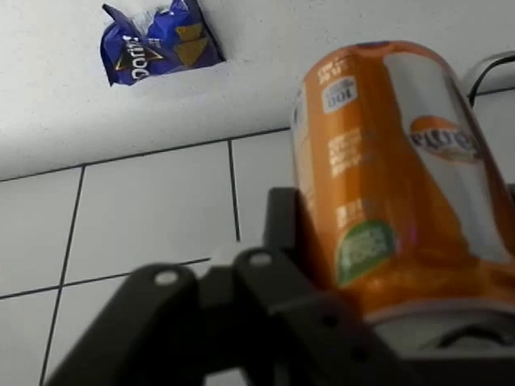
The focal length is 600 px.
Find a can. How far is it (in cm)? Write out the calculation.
Location: (407, 177)
Endpoints: (301, 202), (497, 169)
Size in pixels = √((497 − 301)² + (202 − 169)²) = 199 px
Physical size ≈ 4.9 cm
Distance from the camera = focal length × physical size ÷ size in pixels = 600 × 4.9 ÷ 199 = 14.8 cm
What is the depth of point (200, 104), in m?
0.778
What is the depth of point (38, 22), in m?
0.674
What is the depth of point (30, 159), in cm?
79.9
